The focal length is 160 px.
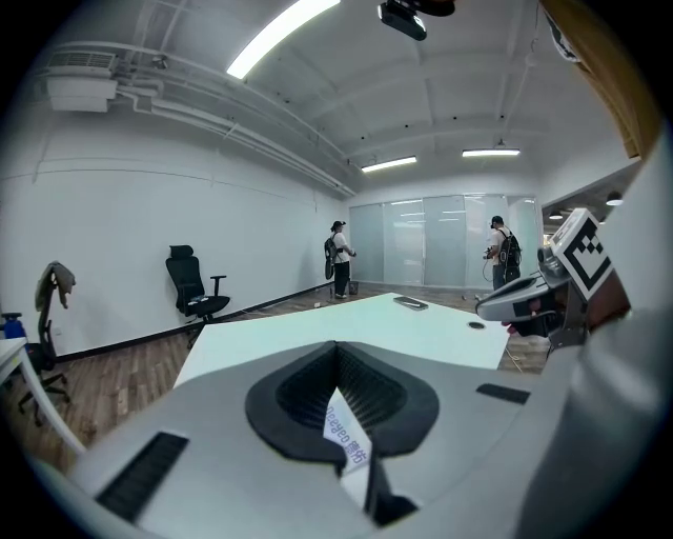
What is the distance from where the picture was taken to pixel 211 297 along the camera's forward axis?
174.7 cm

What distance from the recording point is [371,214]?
14.657ft

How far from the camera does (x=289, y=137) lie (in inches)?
103.46

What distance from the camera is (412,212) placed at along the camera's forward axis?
12.632ft

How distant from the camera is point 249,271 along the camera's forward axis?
2.453 meters

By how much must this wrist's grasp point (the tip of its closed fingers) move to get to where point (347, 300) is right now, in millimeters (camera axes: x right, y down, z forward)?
(240, 627, 2991)

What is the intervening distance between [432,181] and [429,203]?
2.015 feet

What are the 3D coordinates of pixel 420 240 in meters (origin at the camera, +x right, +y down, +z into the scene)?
(2.215, -0.673, 3.821)

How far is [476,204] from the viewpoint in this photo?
2.959 m

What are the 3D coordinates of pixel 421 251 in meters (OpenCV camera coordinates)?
(2.245, -0.399, 3.834)

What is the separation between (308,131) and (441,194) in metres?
3.458

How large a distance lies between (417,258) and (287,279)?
3272 mm

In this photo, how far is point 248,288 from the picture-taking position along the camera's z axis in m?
2.441

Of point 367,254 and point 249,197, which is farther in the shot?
point 367,254

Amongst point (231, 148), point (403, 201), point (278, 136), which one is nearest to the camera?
point (231, 148)

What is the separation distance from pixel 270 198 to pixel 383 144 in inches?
108.94

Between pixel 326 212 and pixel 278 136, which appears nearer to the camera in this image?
pixel 278 136

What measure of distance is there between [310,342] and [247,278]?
2.446 meters

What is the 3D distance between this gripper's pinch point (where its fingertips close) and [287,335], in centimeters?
39.0

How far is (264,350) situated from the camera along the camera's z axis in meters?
0.354

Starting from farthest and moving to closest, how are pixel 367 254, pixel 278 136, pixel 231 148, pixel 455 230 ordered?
pixel 367 254 > pixel 455 230 > pixel 278 136 > pixel 231 148

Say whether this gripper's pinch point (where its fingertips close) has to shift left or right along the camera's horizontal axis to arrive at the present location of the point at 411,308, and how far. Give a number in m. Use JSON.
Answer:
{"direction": "right", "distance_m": 0.305}

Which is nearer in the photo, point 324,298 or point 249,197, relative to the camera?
point 249,197

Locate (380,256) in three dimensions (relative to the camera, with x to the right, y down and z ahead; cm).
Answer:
(129.5, -28.8, 445.4)

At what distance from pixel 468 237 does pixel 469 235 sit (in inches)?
2.31

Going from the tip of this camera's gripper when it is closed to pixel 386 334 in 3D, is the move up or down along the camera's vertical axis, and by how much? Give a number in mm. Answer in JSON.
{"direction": "down", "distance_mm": 144}

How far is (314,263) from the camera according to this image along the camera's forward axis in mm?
3844
